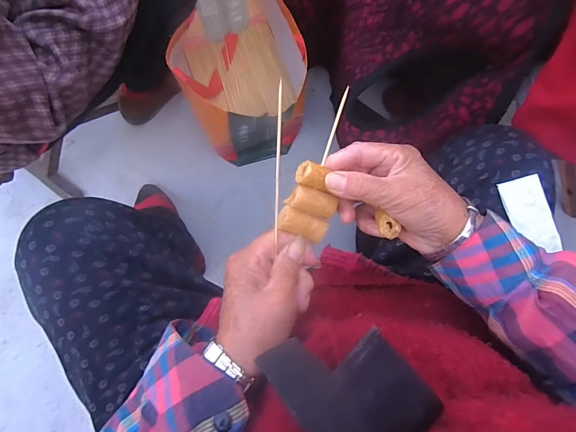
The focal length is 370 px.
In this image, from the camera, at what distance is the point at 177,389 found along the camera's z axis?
0.874 ft

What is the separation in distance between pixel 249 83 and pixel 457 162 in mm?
488

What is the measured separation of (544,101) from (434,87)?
389 mm

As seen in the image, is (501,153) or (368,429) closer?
(368,429)

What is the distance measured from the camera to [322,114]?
0.847 metres

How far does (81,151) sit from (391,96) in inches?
28.61

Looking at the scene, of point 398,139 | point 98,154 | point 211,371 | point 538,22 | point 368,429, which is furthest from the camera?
point 98,154

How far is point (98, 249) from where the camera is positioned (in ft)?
1.220

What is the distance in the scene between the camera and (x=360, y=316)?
0.938ft

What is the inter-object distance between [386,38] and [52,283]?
1.599ft

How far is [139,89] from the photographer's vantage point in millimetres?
763

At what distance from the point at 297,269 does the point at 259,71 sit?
581 millimetres

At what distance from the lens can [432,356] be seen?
263mm

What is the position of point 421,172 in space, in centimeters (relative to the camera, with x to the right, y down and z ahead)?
(10.6, -3.6, 29.7)

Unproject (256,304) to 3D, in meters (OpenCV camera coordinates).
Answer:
(-0.023, 0.062, 0.278)

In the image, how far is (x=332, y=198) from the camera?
311 millimetres

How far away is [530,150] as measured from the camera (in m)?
0.398

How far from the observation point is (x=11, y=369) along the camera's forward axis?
2.698 ft

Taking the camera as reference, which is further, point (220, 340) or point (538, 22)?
point (538, 22)

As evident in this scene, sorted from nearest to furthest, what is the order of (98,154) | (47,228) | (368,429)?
(368,429)
(47,228)
(98,154)

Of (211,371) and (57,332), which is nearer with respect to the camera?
(211,371)

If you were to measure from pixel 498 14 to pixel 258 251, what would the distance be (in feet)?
1.263

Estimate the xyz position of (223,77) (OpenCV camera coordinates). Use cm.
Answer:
(-13.6, -29.5, 75.4)
